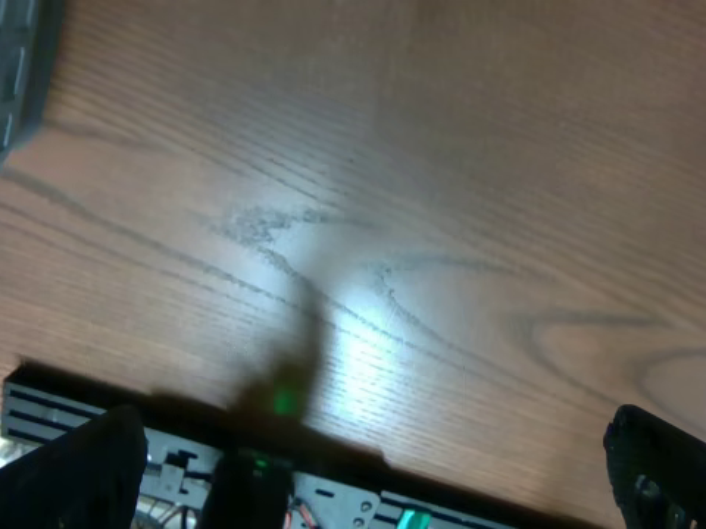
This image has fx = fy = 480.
[INFO] the point at 646,368 camera depth: 35.4 centimeters
[INFO] Distance (the point at 444,462, the point at 184,177): 30.5 centimeters
[INFO] 3D distance between the point at 646,368 and the point at 661,22: 24.0 centimeters
[INFO] camera-to-point at 636,281 distance: 32.7 centimeters
